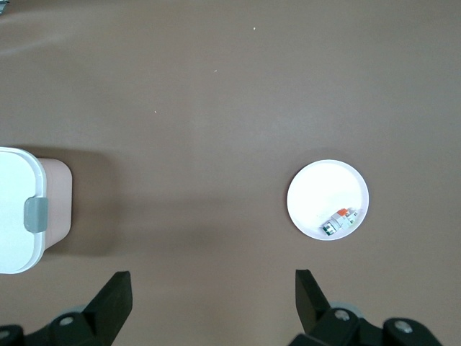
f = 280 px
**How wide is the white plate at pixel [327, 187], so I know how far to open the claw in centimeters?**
18.5

